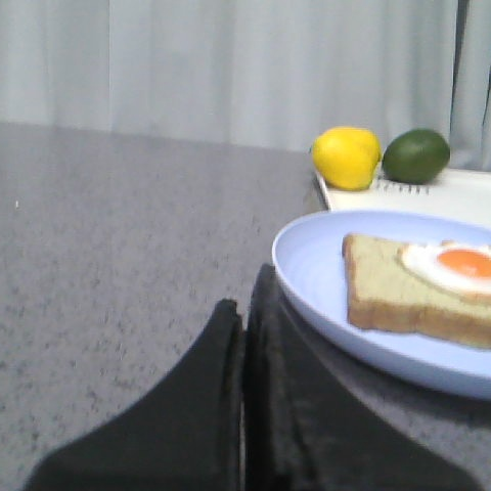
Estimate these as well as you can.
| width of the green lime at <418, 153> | 79 mm |
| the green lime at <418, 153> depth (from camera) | 622 mm |
